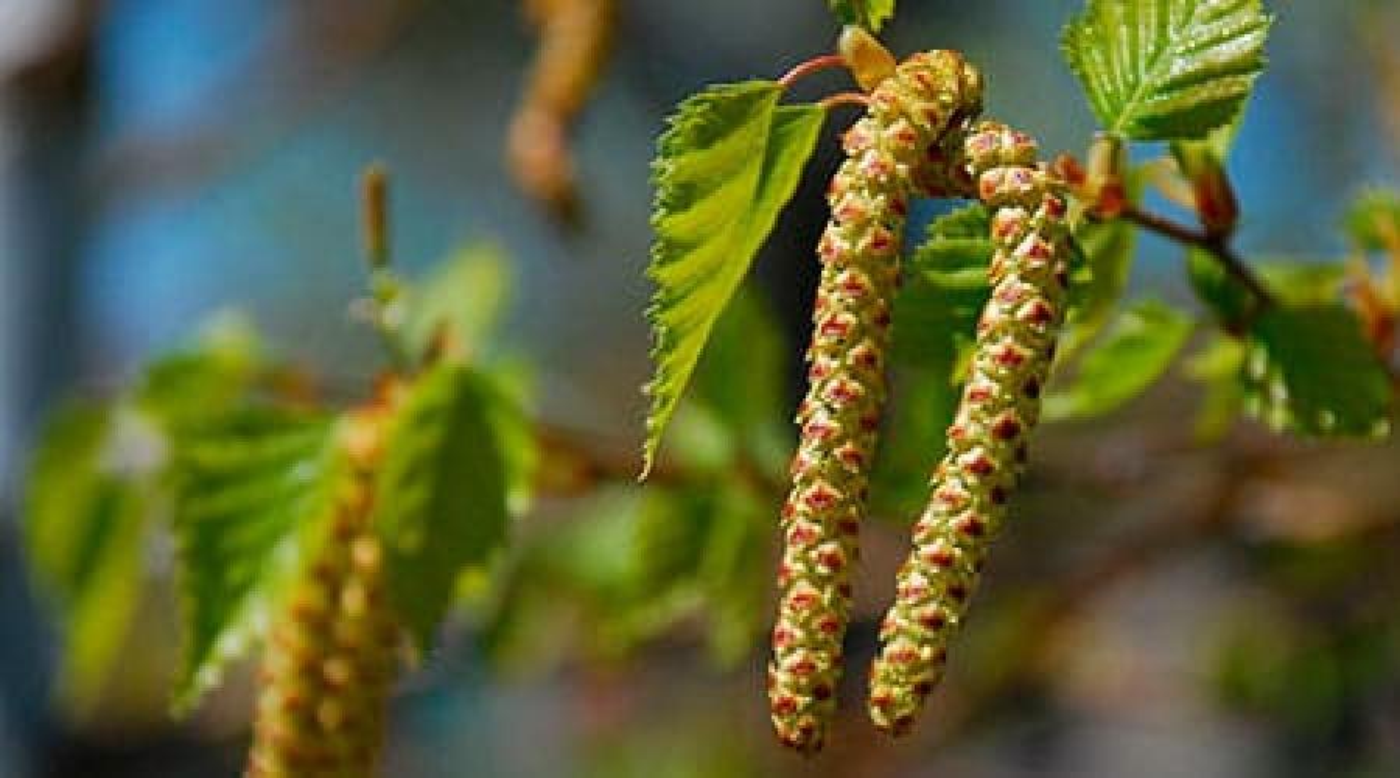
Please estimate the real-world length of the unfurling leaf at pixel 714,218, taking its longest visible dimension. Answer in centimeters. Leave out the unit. 2.9
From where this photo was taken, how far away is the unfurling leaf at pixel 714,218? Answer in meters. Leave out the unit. 0.214
